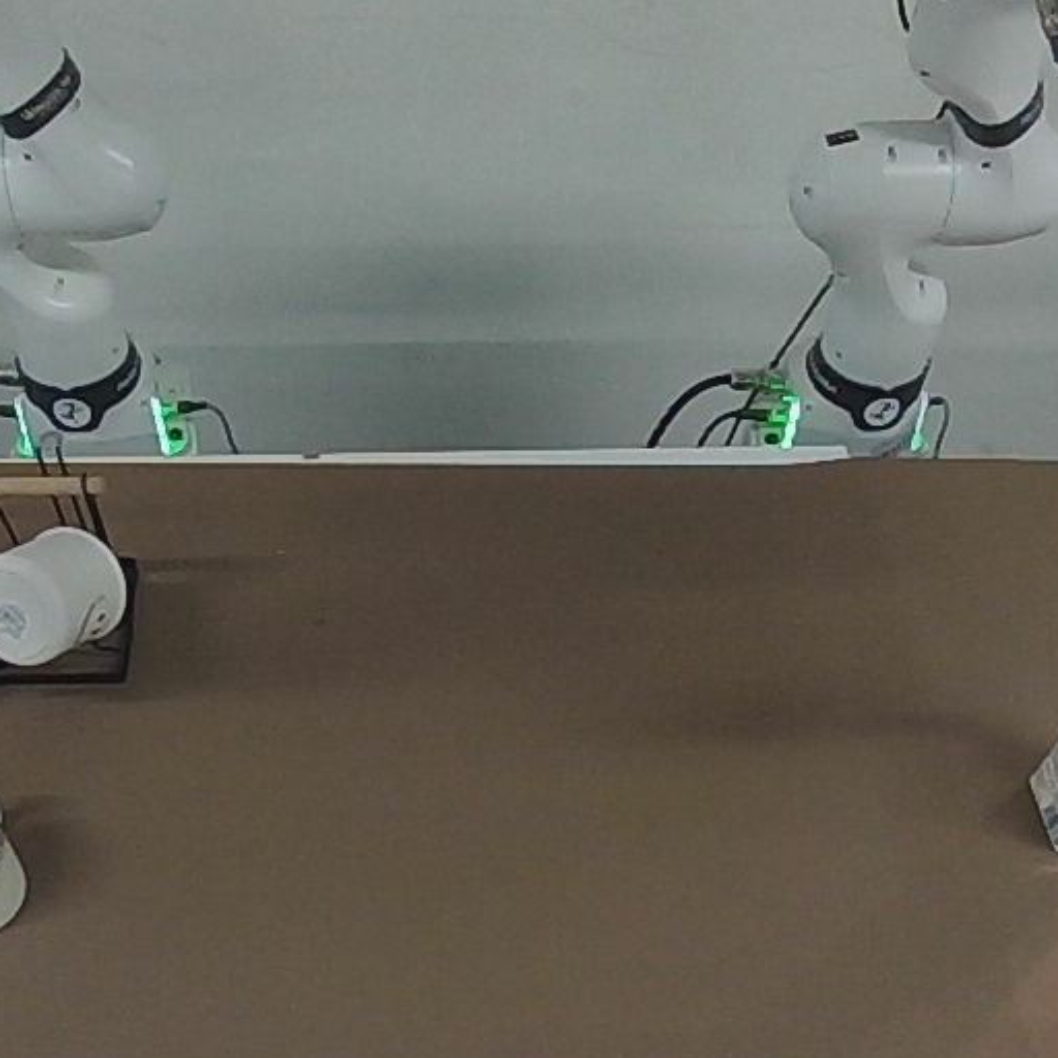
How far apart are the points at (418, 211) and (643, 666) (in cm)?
91.1
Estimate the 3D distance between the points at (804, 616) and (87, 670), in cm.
63.4
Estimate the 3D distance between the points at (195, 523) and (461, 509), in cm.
25.3
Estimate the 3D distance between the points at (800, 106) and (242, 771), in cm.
116.8
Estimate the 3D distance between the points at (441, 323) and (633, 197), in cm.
33.2
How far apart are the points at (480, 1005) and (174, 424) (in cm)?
78.1
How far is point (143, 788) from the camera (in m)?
1.024
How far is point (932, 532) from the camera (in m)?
1.202
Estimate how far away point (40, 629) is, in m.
0.957
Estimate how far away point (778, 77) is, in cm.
158.1
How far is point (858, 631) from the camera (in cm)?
113.4
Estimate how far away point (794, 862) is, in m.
0.996
